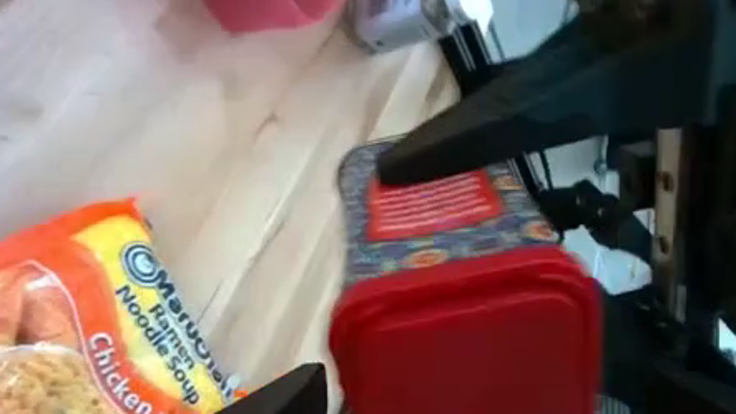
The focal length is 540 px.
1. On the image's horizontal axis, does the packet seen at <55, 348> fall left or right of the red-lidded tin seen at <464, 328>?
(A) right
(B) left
(B)
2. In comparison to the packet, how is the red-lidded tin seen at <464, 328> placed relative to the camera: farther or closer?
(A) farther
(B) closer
(B)
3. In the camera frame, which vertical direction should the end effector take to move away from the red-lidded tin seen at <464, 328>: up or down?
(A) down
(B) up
(A)
